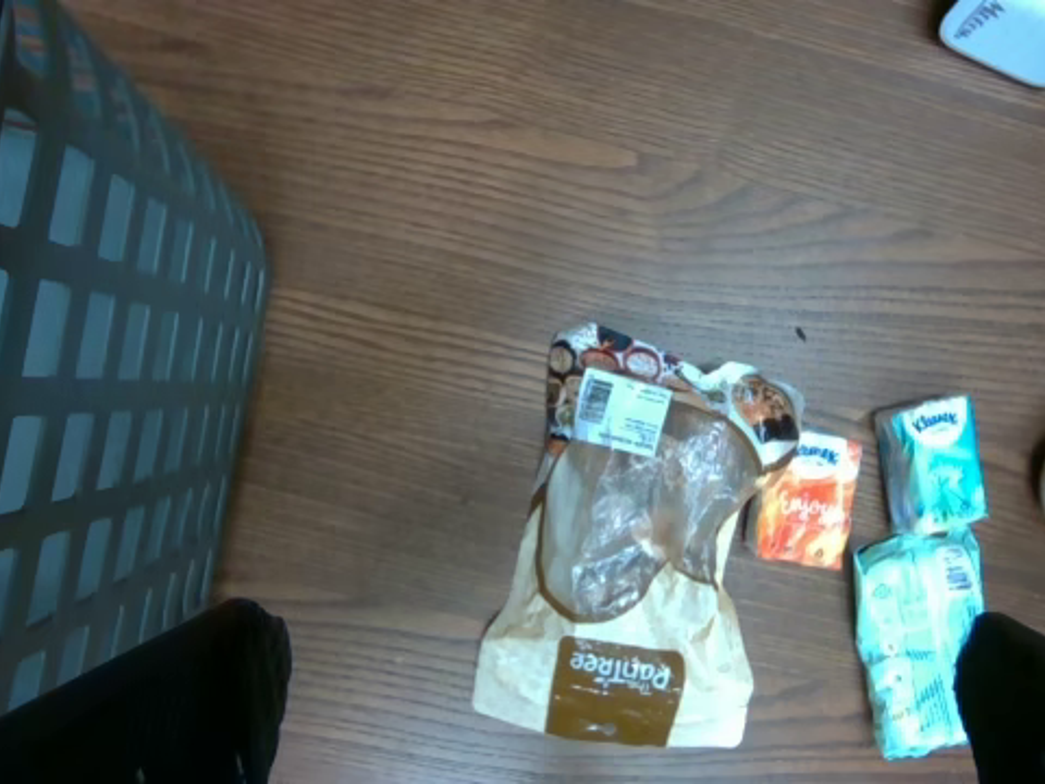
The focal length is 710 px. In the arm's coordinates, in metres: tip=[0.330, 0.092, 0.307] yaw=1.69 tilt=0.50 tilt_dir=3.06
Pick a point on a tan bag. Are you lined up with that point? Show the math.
Tan bag: at (610, 654)
Going straight down, the gripper lands at: (557, 473)
Offset right in the picture ≈ 0.028 m
Offset up in the picture ≈ -0.095 m
Picture right, in the arm's axes = (cos(yaw), sin(yaw)) = (cos(1.69), sin(1.69)) = (-0.119, 0.993)
Picture up, in the arm's axes = (-sin(yaw), cos(yaw)) = (-0.993, -0.119)
Move = offset right · picture right + offset up · picture up = 0.028 · (-0.119, 0.993) + (-0.095) · (-0.993, -0.119) = (0.091, 0.039) m
Goal = tip + move = (0.330, 0.092) + (0.091, 0.039) = (0.421, 0.131) m
Length of the move = √(0.091² + 0.039²) = 0.099 m
Lined up (within 0.02 m)? 0.099 ≥ 0.02, so no
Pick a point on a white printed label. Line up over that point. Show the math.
White printed label: at (621, 412)
Going straight down, the gripper lands at: (557, 473)
Offset right in the picture ≈ 0.032 m
Offset up in the picture ≈ 0.033 m
Picture right, in the arm's axes = (cos(yaw), sin(yaw)) = (cos(1.69), sin(1.69)) = (-0.119, 0.993)
Picture up, in the arm's axes = (-sin(yaw), cos(yaw)) = (-0.993, -0.119)
Move = offset right · picture right + offset up · picture up = 0.032 · (-0.119, 0.993) + 0.033 · (-0.993, -0.119) = (-0.037, 0.028) m
Goal = tip + move = (0.330, 0.092) + (-0.037, 0.028) = (0.293, 0.120) m
Length of the move = √((-0.037)² + 0.028²) = 0.046 m
Already lined up (within 0.02 m)? 0.046 ≥ 0.02, so no
